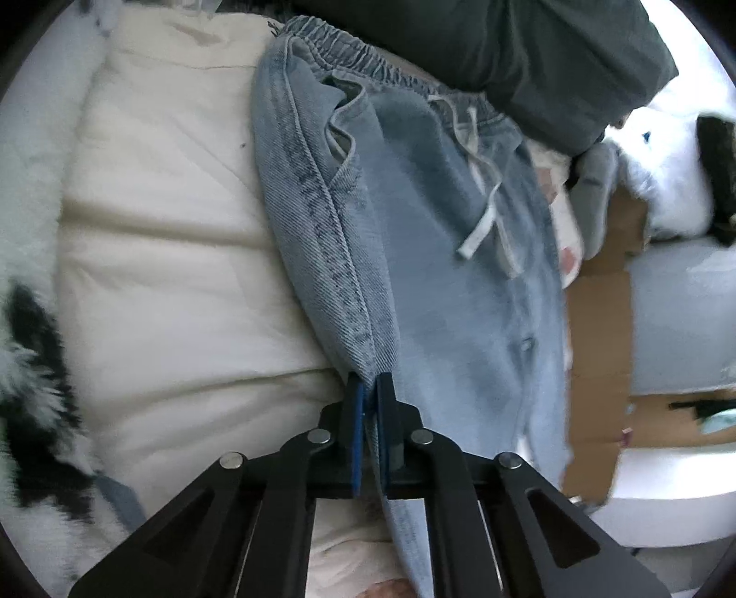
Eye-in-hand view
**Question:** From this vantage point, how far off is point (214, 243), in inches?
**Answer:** about 5 in

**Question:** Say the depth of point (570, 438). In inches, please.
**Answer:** about 25 in

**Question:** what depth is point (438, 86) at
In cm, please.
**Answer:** about 28 cm

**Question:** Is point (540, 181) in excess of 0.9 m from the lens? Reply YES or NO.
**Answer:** NO

